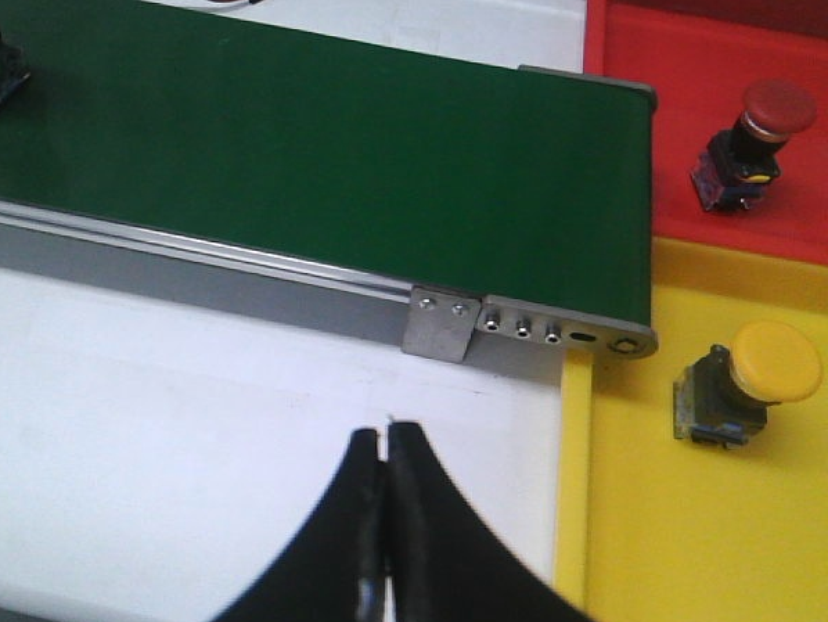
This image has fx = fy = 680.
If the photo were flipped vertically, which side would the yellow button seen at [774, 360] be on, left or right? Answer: Right.
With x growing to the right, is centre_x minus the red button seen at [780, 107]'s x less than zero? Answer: Yes.
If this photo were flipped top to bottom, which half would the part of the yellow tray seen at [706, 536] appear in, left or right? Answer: Right.
